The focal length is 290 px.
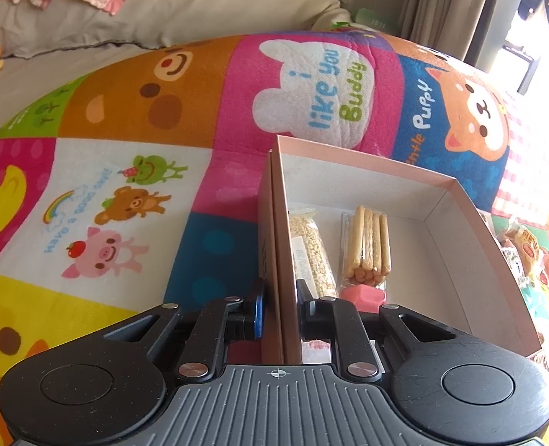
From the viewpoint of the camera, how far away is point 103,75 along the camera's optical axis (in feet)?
0.917

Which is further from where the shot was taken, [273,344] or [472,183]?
[472,183]

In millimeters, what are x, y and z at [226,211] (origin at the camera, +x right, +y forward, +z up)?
(-40, 238, 9)

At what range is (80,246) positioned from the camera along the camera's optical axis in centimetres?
19.7

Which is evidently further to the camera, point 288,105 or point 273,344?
point 288,105

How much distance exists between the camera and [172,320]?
0.082 meters

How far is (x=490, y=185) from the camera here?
32.5cm

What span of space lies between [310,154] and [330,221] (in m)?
0.062

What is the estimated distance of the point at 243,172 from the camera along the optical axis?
10.96 inches

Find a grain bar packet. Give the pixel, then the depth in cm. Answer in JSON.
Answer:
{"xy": [312, 250], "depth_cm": 20.6}

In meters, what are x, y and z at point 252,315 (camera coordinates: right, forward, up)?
(-0.008, 0.099, -0.033)

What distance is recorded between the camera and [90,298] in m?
0.165

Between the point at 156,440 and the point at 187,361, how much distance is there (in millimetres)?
26

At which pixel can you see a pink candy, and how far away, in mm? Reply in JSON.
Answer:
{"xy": [362, 297], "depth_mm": 191}

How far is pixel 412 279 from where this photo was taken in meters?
0.233

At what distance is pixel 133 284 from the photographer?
0.588 feet

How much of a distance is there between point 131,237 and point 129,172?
105 mm

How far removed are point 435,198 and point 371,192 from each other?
3.14 inches

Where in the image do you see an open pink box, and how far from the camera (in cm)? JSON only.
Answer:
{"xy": [357, 158], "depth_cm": 23.2}
